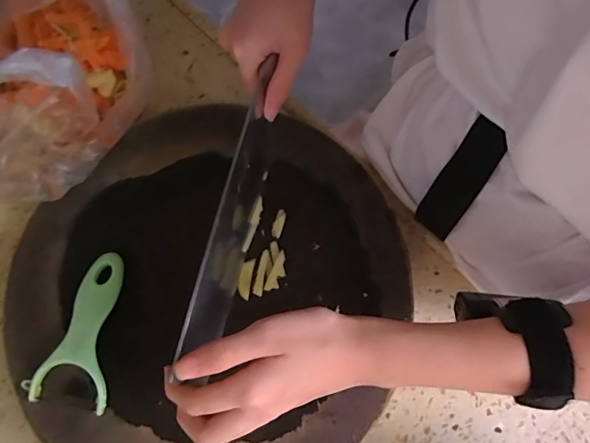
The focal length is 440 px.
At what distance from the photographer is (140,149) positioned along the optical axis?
41.0 cm

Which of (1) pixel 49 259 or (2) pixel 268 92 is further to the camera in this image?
(1) pixel 49 259

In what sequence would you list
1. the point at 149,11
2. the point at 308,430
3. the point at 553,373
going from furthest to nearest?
the point at 149,11, the point at 308,430, the point at 553,373

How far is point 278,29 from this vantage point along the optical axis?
12.39 inches

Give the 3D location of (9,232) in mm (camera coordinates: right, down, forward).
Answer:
(-283, 11, 434)

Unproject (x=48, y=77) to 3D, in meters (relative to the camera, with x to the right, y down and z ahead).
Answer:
(-0.187, -0.109, 0.332)

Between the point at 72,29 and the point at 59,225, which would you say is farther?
the point at 72,29

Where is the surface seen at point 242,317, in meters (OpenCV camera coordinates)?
(-0.042, 0.077, 0.354)

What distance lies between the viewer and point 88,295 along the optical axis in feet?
1.16

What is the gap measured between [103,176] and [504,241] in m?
0.34

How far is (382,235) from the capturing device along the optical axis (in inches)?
14.77

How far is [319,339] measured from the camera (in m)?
0.26

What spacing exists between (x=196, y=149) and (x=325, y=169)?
122mm

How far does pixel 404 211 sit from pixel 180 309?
228mm

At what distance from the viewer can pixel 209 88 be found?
0.48 m

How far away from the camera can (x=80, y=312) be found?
0.35 meters

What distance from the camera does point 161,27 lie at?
0.51 m

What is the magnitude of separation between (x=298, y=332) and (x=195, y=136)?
23.3cm

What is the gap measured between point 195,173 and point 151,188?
1.64 inches

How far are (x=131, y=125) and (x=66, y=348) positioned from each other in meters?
0.20

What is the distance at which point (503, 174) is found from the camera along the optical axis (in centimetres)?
30.2

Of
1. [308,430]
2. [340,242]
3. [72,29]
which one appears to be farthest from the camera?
[72,29]

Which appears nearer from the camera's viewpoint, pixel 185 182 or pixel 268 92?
pixel 268 92
